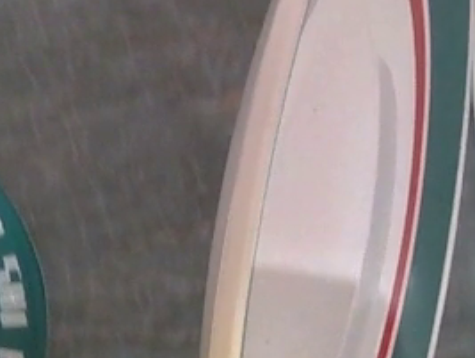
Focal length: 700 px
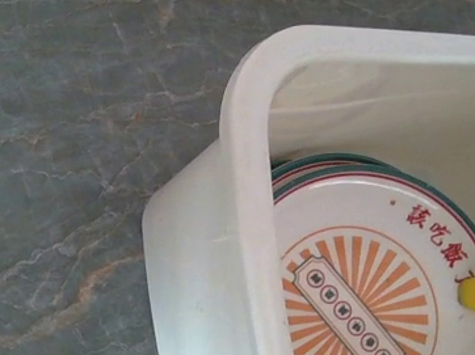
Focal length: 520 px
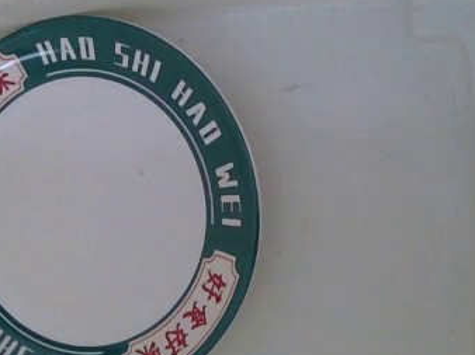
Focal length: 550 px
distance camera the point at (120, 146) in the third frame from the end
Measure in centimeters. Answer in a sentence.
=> The depth of the point at (120, 146) in the third frame from the end is 29.8 centimetres.
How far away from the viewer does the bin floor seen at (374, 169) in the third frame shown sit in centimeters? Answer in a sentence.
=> The range from the camera to the bin floor seen at (374, 169) in the third frame shown is 24.1 centimetres.
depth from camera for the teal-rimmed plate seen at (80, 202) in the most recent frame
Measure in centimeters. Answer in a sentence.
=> From the lens, the teal-rimmed plate seen at (80, 202) in the most recent frame is about 25.5 centimetres away.
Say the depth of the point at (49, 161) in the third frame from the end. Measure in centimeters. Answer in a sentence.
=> The point at (49, 161) in the third frame from the end lies at roughly 28.7 centimetres from the camera.
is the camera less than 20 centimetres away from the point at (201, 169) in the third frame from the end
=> no
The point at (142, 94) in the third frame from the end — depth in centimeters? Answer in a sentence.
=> The distance between the lens and the point at (142, 94) in the third frame from the end is 30.3 centimetres.
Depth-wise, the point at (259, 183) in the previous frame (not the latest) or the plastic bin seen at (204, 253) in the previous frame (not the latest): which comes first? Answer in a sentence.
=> In the comparison between the point at (259, 183) in the previous frame (not the latest) and the plastic bin seen at (204, 253) in the previous frame (not the latest), the closer to the camera is the point at (259, 183) in the previous frame (not the latest).
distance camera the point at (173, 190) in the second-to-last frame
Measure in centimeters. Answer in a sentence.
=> Relative to the camera, the point at (173, 190) in the second-to-last frame sits at a depth of 27.9 centimetres.
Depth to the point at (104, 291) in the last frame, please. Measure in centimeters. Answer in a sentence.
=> From the lens, the point at (104, 291) in the last frame is about 25.3 centimetres away.
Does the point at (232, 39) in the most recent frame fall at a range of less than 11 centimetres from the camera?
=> no
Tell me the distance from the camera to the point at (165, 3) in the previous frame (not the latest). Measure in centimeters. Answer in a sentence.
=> The distance from the camera to the point at (165, 3) in the previous frame (not the latest) is 37.8 centimetres.
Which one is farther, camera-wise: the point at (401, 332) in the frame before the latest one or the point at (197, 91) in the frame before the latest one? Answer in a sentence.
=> Measured from the camera, the farther of the point at (401, 332) in the frame before the latest one and the point at (197, 91) in the frame before the latest one is the point at (197, 91) in the frame before the latest one.
